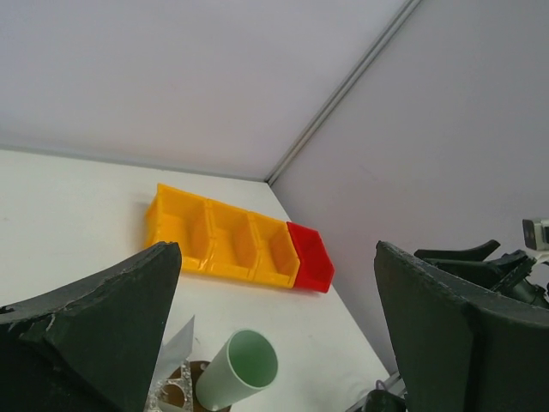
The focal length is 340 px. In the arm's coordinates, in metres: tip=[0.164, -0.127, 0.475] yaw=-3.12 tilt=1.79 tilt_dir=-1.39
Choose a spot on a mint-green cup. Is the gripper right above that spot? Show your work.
Mint-green cup: at (244, 360)
Going straight down, the gripper lands: below the picture
Offset right in the picture ≈ 0.188 m
Offset up in the picture ≈ 0.187 m
Picture right, in the arm's axes = (cos(yaw), sin(yaw)) = (cos(-3.12), sin(-3.12)) = (-1.000, -0.022)
Picture up, in the arm's axes = (-sin(yaw), cos(yaw)) = (0.022, -1.000)
Move = offset right × picture right + offset up × picture up = 0.188 × (-1.000, -0.022) + 0.187 × (0.022, -1.000) = (-0.184, -0.191) m
Goal = tip + move = (0.164, -0.127) + (-0.184, -0.191) = (-0.020, -0.318) m
Distance to move = √((-0.184)² + (-0.191)²) = 0.265 m
Lined up (within 0.02 m)? 0.265 ≥ 0.02, so no
